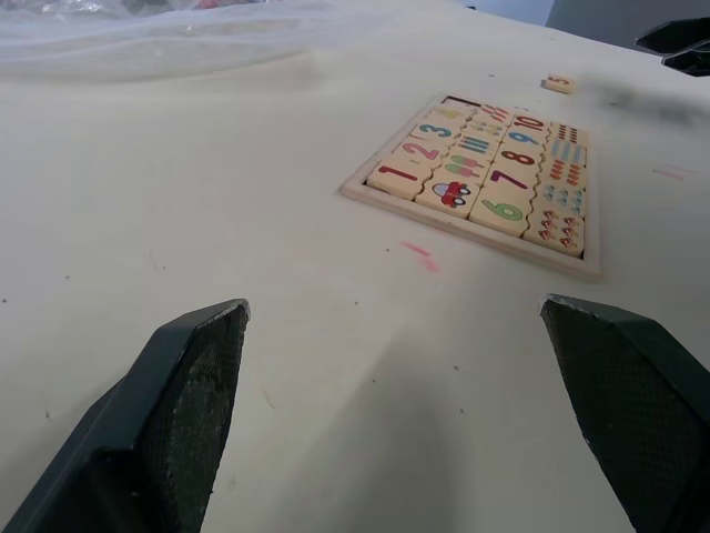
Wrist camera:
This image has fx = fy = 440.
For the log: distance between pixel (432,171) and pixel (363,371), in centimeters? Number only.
14.7
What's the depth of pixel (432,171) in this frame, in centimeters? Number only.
25.5
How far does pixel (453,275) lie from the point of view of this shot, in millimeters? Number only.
192
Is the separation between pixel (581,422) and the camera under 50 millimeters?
No.
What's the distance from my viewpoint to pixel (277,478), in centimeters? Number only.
11.4
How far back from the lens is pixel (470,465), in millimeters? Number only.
124
